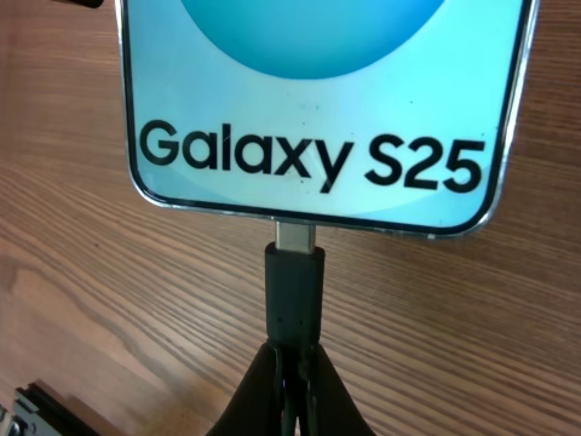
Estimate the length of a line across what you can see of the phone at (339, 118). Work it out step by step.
True size: about 7.1 cm
Opposite edges: (126, 118), (515, 118)
Size in pixels = 515 - 126 = 389 px
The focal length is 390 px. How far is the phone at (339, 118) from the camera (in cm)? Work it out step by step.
Depth = focal length * true size / size in pixels = 390 * 7.1 / 389 = 7.1 cm
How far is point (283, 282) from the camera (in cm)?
8.4
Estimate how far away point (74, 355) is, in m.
0.41
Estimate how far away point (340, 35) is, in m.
0.07
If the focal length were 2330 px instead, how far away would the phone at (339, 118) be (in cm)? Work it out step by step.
Depth = focal length * true size / size in pixels = 2330 * 7.1 / 389 = 42.5 cm
